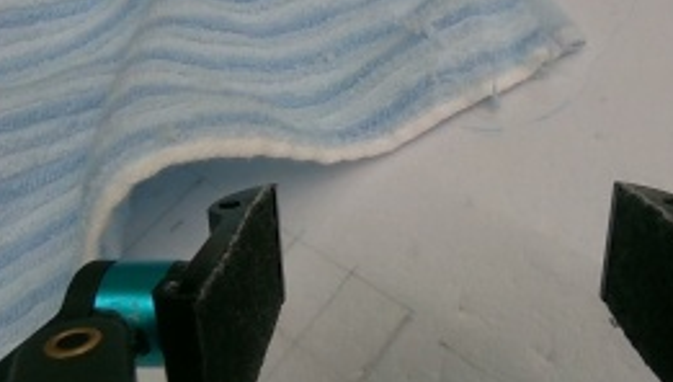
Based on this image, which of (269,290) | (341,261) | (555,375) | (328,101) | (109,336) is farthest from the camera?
(328,101)

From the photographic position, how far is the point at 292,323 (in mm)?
146

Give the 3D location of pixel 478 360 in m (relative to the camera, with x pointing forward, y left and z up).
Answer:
(0.134, -0.035, -0.041)

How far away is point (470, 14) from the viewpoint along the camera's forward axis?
199 millimetres

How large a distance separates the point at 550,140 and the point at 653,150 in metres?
0.031

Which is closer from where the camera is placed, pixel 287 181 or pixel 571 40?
pixel 287 181

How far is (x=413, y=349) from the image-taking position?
0.137 metres

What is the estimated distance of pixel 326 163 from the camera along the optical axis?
0.175 meters

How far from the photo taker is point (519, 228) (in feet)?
0.503

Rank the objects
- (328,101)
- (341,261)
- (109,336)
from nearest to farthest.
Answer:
(109,336)
(341,261)
(328,101)

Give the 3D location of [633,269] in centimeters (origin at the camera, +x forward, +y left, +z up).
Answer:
(8.8, -4.9, -1.3)

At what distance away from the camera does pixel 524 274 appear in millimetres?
145

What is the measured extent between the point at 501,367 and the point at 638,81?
0.365ft

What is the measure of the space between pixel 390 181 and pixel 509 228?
1.48 inches

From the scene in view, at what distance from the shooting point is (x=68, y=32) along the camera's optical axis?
0.711 feet

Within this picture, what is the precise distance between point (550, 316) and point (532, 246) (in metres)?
0.020

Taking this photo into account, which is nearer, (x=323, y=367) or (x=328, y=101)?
(x=323, y=367)

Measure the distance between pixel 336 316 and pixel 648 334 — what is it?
79 mm

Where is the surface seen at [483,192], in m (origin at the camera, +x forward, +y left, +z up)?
(0.162, -0.043, 0.000)

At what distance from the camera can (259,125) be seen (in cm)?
17.1

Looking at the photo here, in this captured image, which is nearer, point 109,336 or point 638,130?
point 109,336

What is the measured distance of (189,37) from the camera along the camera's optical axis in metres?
0.200
